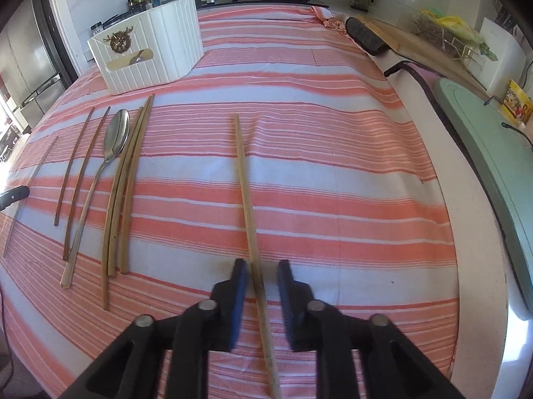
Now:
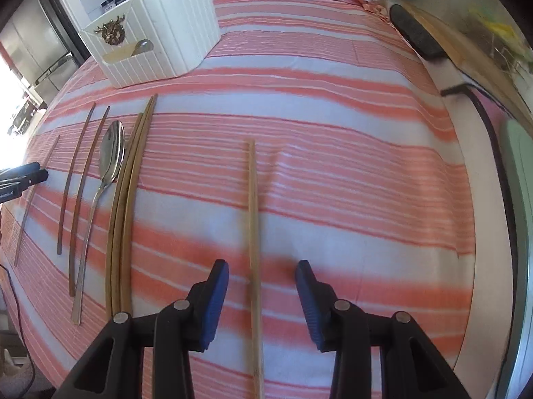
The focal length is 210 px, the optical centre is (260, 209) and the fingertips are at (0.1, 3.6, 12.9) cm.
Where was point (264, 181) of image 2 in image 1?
[248, 138]
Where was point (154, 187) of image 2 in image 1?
[156, 153]
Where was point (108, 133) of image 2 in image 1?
[114, 120]
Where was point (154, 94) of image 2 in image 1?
[152, 94]
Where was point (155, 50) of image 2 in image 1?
[154, 58]
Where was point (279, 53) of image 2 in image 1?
[253, 61]
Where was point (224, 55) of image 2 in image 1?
[208, 66]
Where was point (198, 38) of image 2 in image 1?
[188, 51]
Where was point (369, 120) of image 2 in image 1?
[327, 98]
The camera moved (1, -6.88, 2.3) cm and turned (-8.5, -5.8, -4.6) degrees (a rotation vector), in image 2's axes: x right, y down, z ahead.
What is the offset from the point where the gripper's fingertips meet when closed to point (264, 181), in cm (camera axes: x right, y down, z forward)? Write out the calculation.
Same point in image 1: (248, 138)
Lens distortion: small
With the camera's turn undone = (248, 138) rotated by (8.5, 5.8, 4.6) degrees = (277, 101)
Disparity in y = 101 - 181 = -80 px
Pixels from centre = 101 - 209 = -108 px
Depth = (focal length · move down - pixels from centre · move ahead) / disparity = (210 · (-6.88) - (-108) · 2.3) / (-80) = (-1444.8 - (-248.4)) / (-80) = -1196.4 / (-80) = 15.0 cm
Right of the camera = (x - centre x) · depth / focal length = (264 - 260) · 15.0 / 210 = 0.3 cm
Down from the camera = (y - centre y) · depth / focal length = (181 - 209) · 15.0 / 210 = -2.0 cm
From the fingertips = (right, down, depth) - fingertips = (0.3, -2.0, 15.0) - (0.1, 3.6, 12.9) = (0.2, -5.6, 2.1) cm
Would closing now pinch that exact spot? no
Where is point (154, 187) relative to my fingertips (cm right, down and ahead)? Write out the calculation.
Same point in image 1: (156, 153)
Lens distortion: too large to triangulate
Depth ≈ 15.3 cm
Right of the camera ≈ -8.5 cm
Down from the camera ≈ -1.8 cm
From the fingertips = (right, down, depth) - fingertips = (-8.5, -1.8, 15.3) - (0.1, 3.6, 12.9) = (-8.6, -5.4, 2.4) cm
Would closing now pinch that exact spot? no
